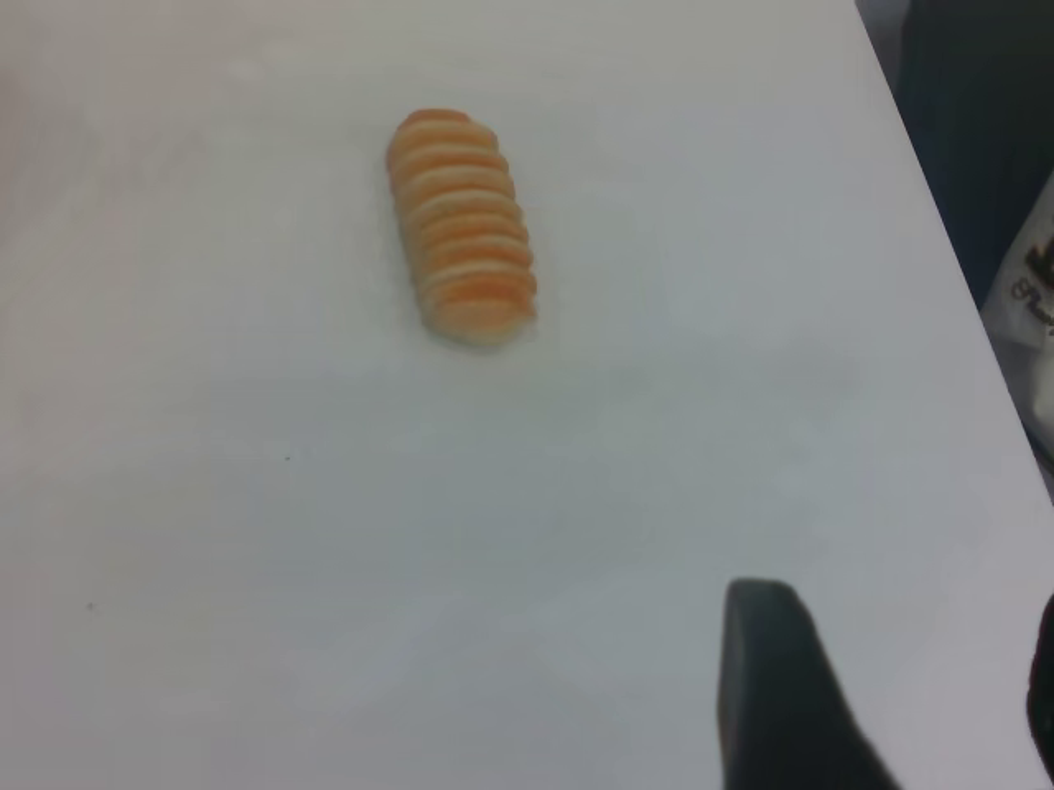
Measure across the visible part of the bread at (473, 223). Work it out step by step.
Physical size ≈ 6.2 cm
Edges: (404, 240), (521, 212)
Apparent size = √((521 − 404)² + (240 − 212)²) = 120 px
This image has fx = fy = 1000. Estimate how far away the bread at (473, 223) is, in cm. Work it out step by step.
Depth = focal length × physical size ÷ apparent size = 1000 × 6.2 ÷ 120 = 51.7 cm
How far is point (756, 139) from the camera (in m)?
0.594
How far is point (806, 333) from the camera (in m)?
0.524
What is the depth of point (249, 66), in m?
0.609
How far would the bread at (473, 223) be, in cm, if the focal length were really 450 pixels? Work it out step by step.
Depth = focal length × physical size ÷ apparent size = 450 × 6.2 ÷ 120 = 23.2 cm
